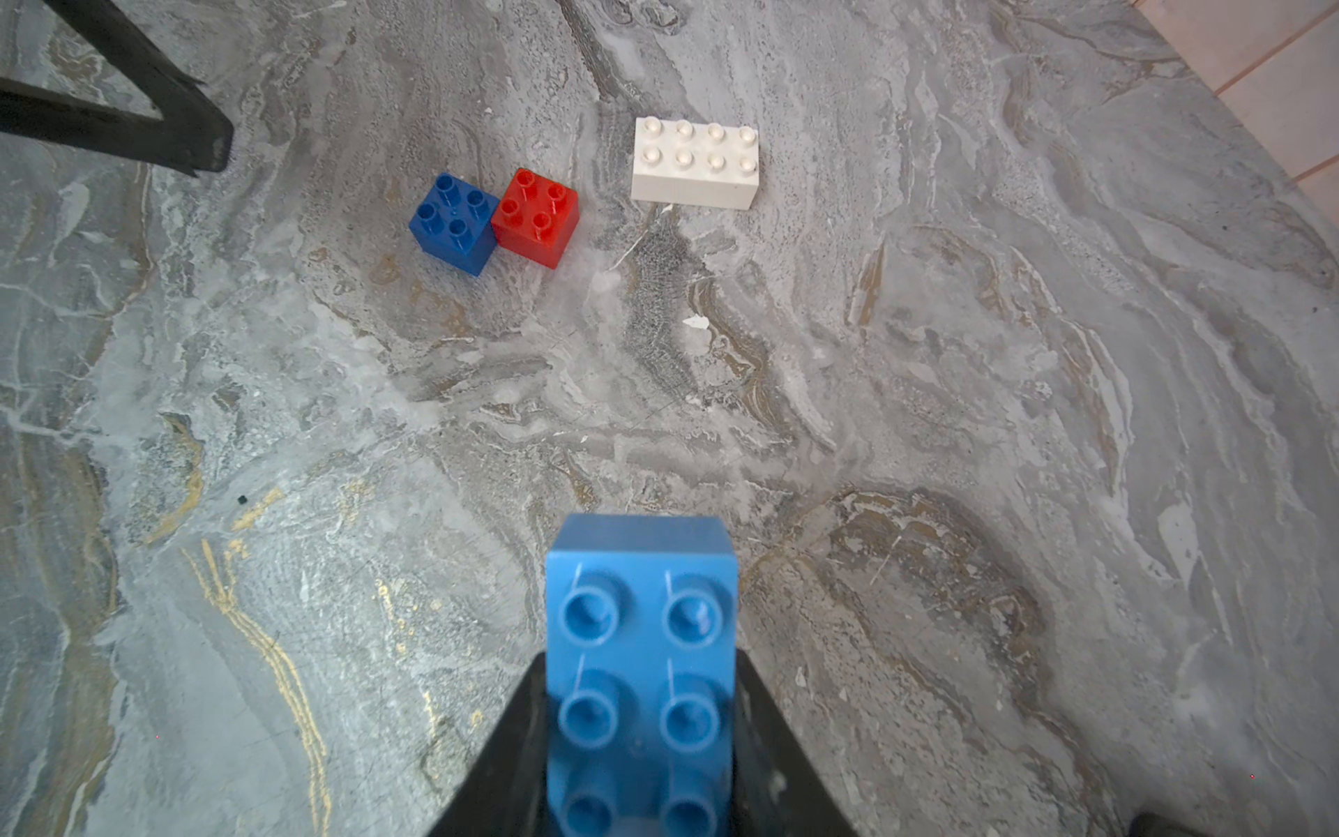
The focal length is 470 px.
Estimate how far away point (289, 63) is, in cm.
25.6
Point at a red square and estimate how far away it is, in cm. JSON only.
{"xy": [537, 216], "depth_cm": 22.2}
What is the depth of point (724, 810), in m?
0.078
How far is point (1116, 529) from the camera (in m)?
0.229
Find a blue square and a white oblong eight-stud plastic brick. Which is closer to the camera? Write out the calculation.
Blue square: pixel (644, 577), depth ≈ 8.0 cm
White oblong eight-stud plastic brick: pixel (713, 152), depth ≈ 23.8 cm
Depths: 8.0 < 23.8
Closer to the camera: blue square
